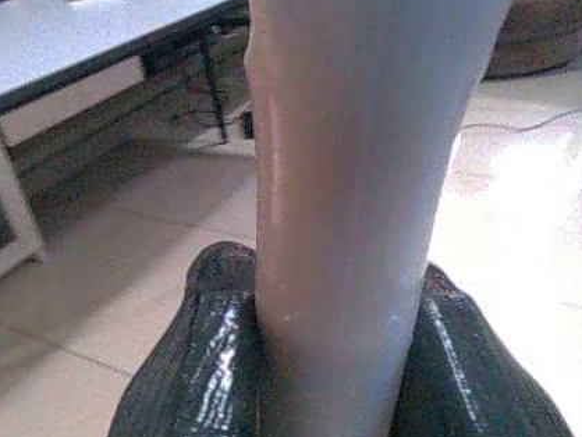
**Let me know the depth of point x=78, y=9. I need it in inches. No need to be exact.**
About 41 inches from the camera.

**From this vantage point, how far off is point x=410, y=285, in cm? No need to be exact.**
7 centimetres from the camera.

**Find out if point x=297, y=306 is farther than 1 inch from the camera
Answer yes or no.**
Yes

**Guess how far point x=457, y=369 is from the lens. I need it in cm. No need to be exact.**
It's roughly 7 centimetres from the lens.

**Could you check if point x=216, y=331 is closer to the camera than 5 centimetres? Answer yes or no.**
No

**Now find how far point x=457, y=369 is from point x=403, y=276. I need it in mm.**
That's roughly 14 millimetres.

